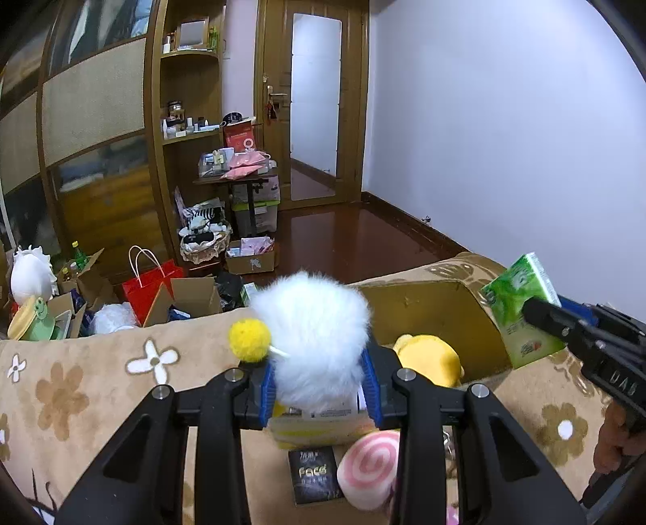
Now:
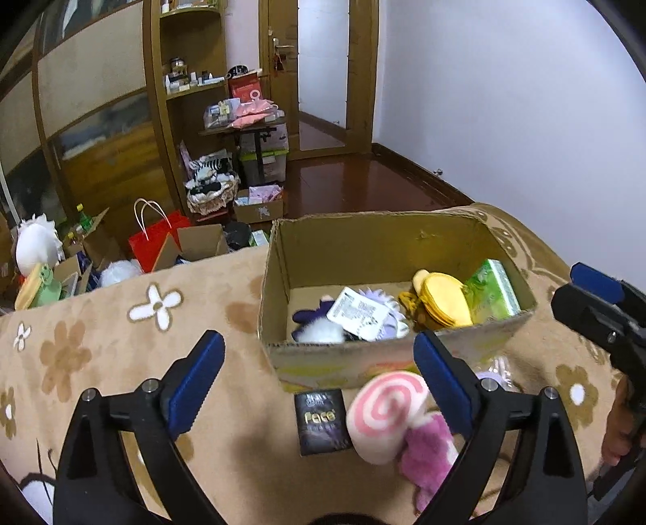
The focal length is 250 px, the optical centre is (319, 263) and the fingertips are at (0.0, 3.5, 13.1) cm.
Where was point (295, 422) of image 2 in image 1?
[289, 475]
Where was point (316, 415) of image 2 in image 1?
[309, 470]
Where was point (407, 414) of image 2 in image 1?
[392, 467]
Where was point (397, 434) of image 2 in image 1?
[384, 485]
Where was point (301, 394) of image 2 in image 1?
[295, 451]
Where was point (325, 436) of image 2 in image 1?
[318, 488]
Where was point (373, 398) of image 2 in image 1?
[361, 454]
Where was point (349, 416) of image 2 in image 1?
[339, 470]
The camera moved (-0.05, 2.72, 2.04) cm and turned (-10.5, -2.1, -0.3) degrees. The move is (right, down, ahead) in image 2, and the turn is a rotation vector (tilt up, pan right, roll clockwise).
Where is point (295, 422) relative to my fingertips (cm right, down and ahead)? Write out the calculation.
Match in image 1: (289, 475)
Lens distortion: too large to triangulate
Depth by eye ≈ 20.4 cm
Right of the camera ≈ -2.4 cm
Down from the camera ≈ 15.2 cm
Offset = (right, down, depth) - fingertips = (-2.4, 15.2, 20.4) - (0.0, 3.5, 13.1) = (-2.4, 11.7, 7.3) cm
Is that point where the fingertips would close? no
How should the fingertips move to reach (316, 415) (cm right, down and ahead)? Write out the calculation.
Match in image 1: (309, 470)
Lens distortion: too large to triangulate
Depth by eye ≈ 19.3 cm
Right of the camera ≈ -0.3 cm
Down from the camera ≈ 13.5 cm
Offset = (right, down, depth) - fingertips = (-0.3, 13.5, 19.3) - (0.0, 3.5, 13.1) = (-0.3, 10.0, 6.2) cm
Is that point where the fingertips would close? no
